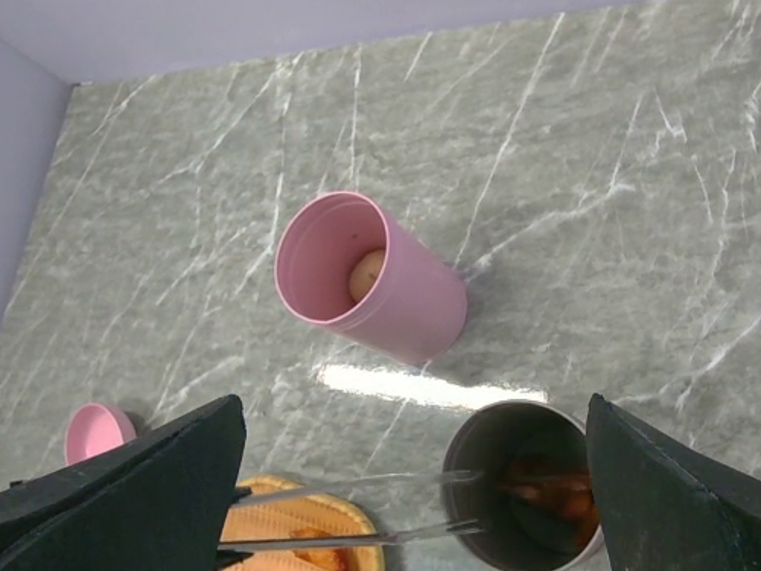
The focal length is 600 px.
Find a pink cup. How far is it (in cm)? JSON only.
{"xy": [410, 317], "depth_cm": 48.8}
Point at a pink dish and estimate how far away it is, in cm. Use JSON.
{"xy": [98, 430], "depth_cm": 71.6}
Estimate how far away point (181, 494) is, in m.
0.113
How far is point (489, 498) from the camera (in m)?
0.460
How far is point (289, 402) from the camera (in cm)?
62.8
